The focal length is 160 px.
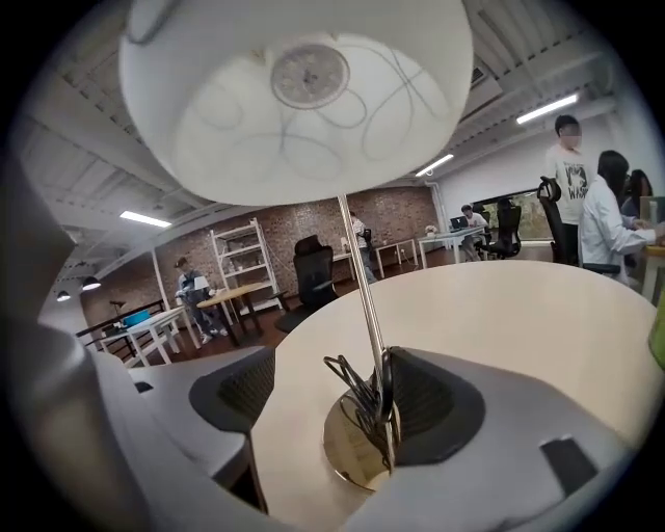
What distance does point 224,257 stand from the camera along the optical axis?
10.788 ft

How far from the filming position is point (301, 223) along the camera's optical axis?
3.870 meters

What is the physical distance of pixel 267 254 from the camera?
356.1cm

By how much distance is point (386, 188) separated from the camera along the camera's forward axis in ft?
14.711

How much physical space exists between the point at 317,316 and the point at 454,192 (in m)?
6.052

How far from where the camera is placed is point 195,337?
6.610ft

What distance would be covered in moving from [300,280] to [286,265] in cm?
234.3

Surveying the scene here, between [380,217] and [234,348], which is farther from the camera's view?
[380,217]

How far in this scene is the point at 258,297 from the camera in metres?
3.690

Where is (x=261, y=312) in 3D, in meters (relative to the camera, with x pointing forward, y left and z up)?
(3.317, 1.684, -0.994)

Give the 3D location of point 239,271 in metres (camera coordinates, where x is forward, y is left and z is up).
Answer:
(3.006, 2.016, -0.062)

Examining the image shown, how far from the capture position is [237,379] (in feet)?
0.200

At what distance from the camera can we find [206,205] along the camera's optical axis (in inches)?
110.46

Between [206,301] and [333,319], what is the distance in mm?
2277

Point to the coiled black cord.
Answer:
[353, 391]

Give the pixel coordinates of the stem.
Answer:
(364, 280)

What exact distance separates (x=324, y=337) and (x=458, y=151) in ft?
19.279

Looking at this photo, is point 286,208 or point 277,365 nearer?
point 277,365

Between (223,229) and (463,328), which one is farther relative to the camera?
(223,229)
